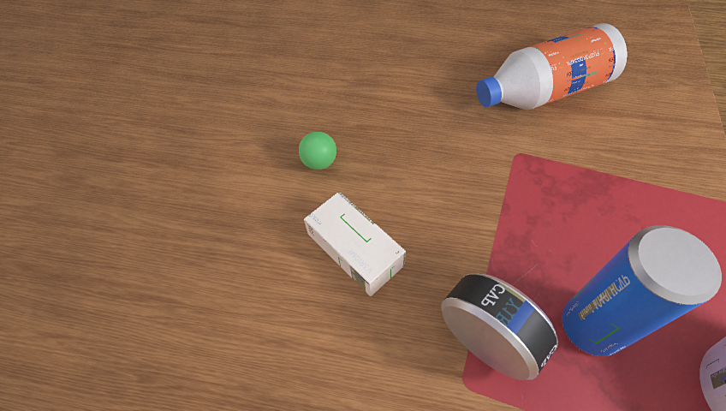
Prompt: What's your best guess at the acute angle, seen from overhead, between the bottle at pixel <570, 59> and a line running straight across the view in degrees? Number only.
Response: 22

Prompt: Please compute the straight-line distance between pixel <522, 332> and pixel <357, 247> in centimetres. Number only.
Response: 16

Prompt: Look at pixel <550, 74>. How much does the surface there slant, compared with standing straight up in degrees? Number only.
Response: 45

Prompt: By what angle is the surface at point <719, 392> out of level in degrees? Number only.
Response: 83

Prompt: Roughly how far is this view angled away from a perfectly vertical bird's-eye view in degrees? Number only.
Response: 32

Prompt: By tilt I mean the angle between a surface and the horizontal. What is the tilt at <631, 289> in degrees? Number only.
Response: 90

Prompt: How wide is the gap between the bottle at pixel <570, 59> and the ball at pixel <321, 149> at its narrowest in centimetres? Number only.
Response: 17

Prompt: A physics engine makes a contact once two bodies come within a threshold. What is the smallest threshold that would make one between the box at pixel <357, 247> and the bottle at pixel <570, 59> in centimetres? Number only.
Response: 19

